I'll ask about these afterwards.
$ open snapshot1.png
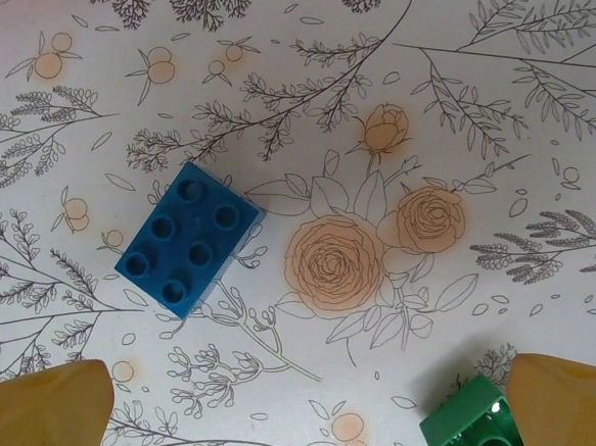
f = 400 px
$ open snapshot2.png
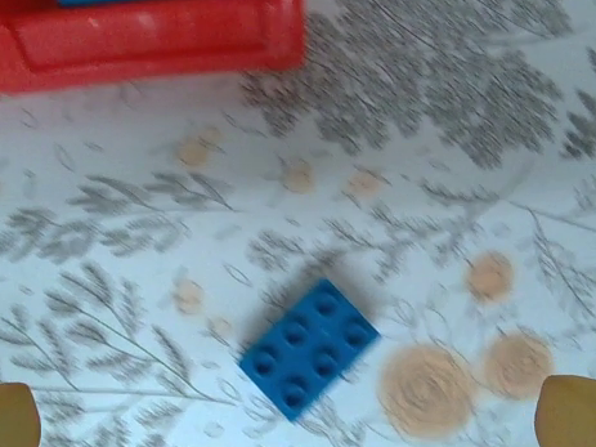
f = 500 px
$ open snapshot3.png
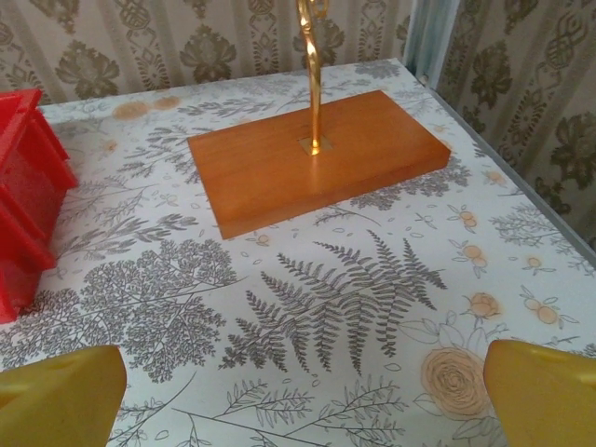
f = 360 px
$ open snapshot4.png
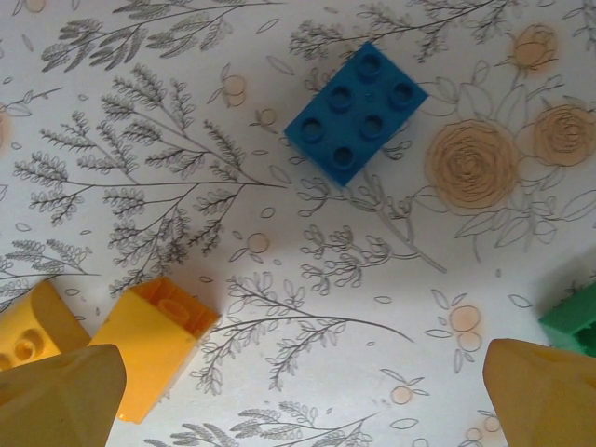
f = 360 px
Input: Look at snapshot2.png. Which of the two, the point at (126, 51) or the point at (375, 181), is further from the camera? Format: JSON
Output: {"value": "point at (375, 181)"}
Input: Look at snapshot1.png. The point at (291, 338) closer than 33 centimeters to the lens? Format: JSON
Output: {"value": true}
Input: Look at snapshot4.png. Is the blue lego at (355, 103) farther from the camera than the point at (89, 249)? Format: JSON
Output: {"value": false}
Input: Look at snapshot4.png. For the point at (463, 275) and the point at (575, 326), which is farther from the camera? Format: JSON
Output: {"value": "point at (463, 275)"}
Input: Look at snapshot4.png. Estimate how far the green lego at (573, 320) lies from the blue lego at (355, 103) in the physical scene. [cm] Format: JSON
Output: {"value_cm": 12}
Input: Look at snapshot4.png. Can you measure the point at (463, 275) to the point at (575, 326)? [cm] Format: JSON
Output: {"value_cm": 4}
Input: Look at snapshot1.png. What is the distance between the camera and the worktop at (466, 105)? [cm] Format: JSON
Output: {"value_cm": 15}
